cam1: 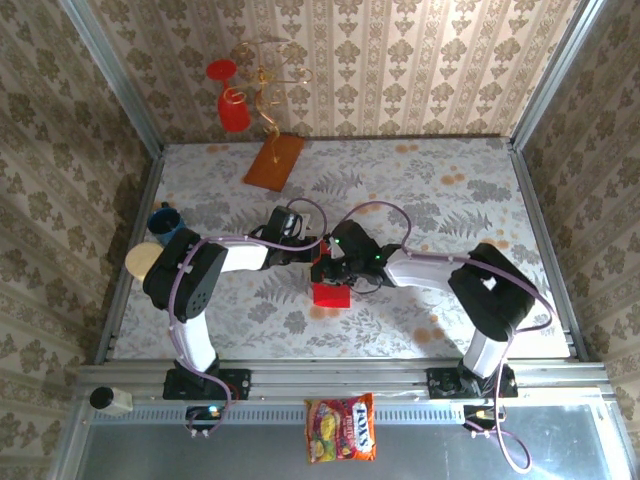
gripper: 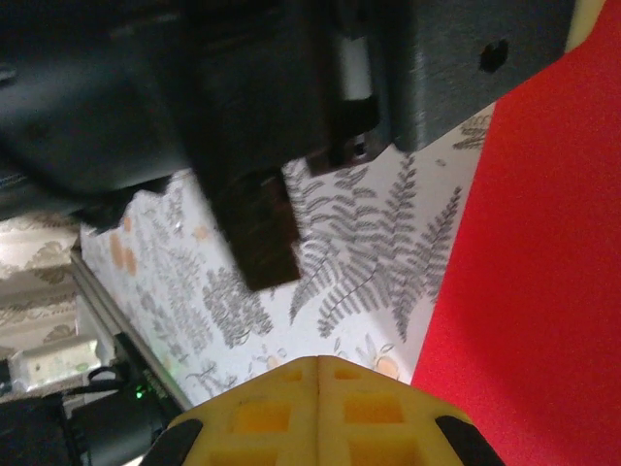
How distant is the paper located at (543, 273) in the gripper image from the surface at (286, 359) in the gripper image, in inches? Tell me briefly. ~5.4 inches
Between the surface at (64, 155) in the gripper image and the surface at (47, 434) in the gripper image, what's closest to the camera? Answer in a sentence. That would be the surface at (64, 155) in the gripper image.
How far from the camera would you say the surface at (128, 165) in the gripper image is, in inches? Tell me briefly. Roughly 2.6 inches.
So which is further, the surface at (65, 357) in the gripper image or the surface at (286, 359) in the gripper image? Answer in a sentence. The surface at (65, 357) in the gripper image sits farther back.
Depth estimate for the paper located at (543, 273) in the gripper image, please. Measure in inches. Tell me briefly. Somewhere near 4.1 inches.
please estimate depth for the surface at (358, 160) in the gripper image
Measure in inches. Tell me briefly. 3.3 inches.
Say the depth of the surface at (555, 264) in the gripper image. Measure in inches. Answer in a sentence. It's roughly 4.0 inches from the lens.
